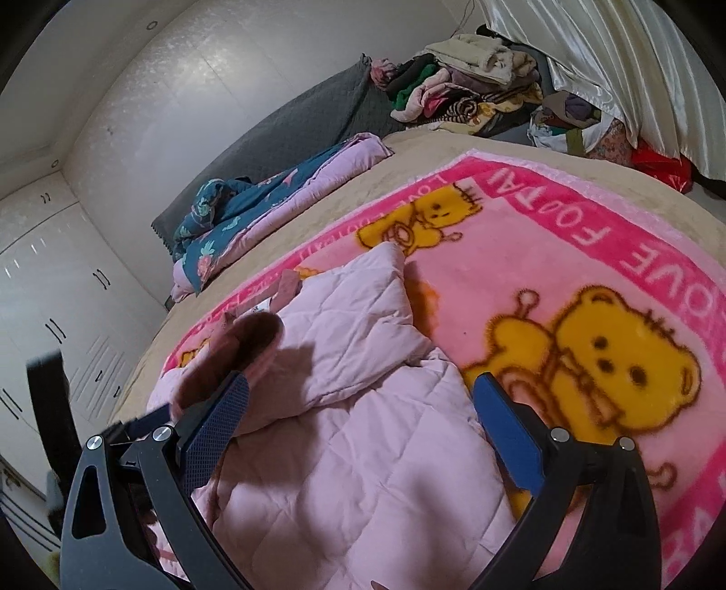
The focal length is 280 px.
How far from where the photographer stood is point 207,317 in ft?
2.468

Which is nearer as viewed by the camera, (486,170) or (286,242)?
(486,170)

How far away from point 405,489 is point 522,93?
180.2cm

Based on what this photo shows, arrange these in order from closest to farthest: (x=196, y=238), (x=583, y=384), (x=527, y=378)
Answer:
1. (x=583, y=384)
2. (x=527, y=378)
3. (x=196, y=238)

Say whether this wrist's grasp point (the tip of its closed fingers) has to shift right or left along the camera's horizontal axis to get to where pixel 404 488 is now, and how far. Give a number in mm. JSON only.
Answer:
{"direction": "right", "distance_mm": 27}

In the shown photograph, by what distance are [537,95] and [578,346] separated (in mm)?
1722

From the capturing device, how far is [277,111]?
1684mm

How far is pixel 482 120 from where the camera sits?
1.154 meters

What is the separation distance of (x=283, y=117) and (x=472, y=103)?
4.229 feet

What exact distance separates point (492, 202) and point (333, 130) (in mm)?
1671

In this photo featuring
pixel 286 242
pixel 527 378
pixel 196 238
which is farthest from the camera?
pixel 196 238

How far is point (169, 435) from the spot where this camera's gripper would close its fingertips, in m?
0.090

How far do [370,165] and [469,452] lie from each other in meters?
1.178

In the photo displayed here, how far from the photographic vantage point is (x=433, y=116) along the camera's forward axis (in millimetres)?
1275

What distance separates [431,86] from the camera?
3.779 ft

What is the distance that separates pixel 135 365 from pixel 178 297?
1077 mm

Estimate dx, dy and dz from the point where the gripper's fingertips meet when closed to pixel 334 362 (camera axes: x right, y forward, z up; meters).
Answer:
(-0.025, 0.121, -0.023)

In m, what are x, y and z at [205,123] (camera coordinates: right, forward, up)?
(-1.258, 1.670, 1.410)

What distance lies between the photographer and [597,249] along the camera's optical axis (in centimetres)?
21.1

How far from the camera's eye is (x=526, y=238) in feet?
0.945

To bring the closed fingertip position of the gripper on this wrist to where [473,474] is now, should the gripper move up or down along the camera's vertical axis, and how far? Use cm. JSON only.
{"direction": "down", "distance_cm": 6.6}

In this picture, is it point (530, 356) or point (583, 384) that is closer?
point (583, 384)

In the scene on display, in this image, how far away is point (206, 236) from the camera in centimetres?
135.7

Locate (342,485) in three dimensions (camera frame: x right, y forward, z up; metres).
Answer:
(-0.013, 0.170, -0.137)

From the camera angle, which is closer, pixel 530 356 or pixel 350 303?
pixel 530 356

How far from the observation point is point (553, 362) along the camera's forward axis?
164mm

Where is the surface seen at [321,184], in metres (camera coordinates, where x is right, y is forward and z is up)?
(-0.175, 1.156, 0.498)
